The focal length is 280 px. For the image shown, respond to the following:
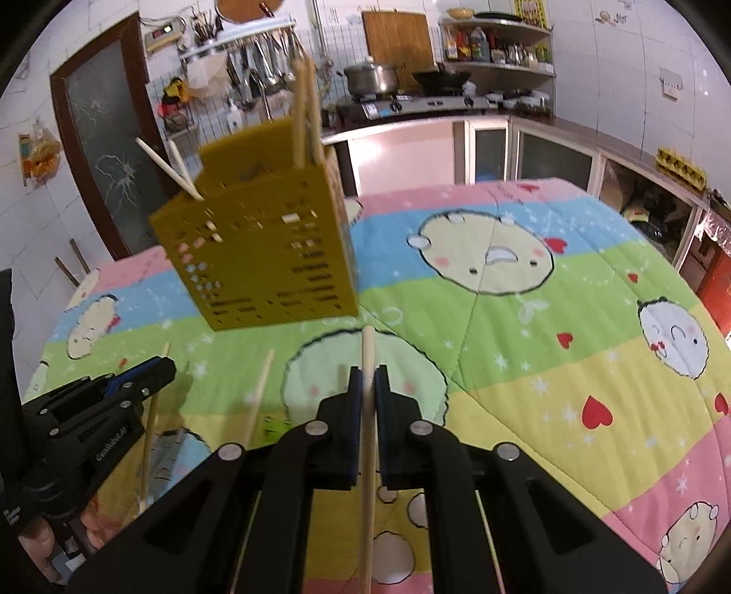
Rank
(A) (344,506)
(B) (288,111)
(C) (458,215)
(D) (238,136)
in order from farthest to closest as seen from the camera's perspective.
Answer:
(B) (288,111), (C) (458,215), (D) (238,136), (A) (344,506)

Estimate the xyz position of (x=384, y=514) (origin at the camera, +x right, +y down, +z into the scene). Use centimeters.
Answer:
(1.0, 12.0, 12.4)

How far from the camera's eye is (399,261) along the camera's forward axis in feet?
0.909

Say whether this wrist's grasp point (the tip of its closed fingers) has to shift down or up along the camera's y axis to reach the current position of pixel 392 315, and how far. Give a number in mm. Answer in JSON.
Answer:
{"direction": "up", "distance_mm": 23}

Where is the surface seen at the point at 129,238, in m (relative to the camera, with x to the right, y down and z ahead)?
(-1.436, -0.371, 1.223)

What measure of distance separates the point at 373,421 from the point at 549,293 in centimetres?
19.3

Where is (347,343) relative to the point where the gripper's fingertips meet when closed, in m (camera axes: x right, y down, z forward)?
(-0.016, -0.003, 0.086)

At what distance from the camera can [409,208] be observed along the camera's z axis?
1.126 feet

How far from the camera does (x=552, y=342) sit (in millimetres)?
178

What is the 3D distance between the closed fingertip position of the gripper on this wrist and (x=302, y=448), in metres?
0.065

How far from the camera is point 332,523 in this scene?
4.81 inches

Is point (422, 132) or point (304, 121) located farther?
point (422, 132)

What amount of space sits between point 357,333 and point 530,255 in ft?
0.619

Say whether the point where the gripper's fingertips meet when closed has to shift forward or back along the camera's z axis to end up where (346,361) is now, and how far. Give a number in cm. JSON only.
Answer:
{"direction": "forward", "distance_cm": 7.4}

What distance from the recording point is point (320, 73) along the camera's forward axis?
1.100m

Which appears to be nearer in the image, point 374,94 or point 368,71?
point 368,71

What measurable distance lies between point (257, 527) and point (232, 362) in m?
0.202

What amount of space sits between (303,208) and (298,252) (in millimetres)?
35

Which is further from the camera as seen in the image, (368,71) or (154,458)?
(368,71)

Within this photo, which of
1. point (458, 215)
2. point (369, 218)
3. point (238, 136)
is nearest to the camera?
point (238, 136)

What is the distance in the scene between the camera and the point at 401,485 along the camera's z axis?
6.4 cm

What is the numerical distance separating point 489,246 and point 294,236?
0.640 feet

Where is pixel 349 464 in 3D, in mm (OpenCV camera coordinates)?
(-5, 44, 66)

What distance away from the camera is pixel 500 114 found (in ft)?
3.708

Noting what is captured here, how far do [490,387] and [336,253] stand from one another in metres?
0.144

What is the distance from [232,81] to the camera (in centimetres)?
94.3

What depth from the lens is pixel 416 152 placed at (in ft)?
3.736
